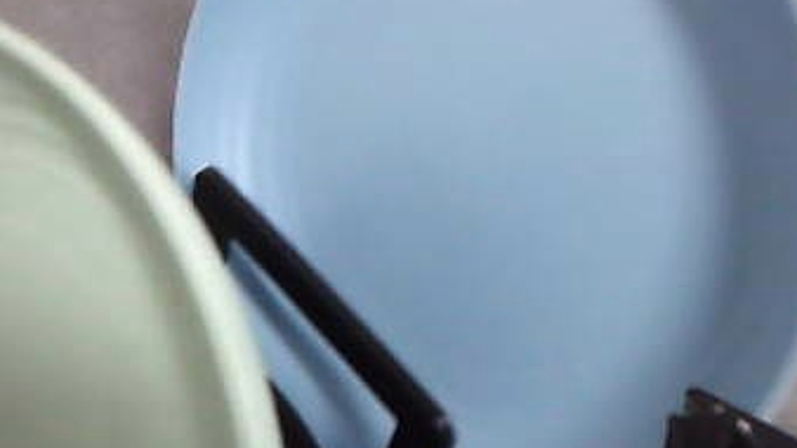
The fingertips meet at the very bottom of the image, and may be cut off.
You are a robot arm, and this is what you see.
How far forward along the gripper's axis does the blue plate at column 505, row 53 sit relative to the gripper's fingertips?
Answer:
18.2 cm
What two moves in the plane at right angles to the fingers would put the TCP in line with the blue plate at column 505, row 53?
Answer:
right 5.3 cm, then up 0.9 cm
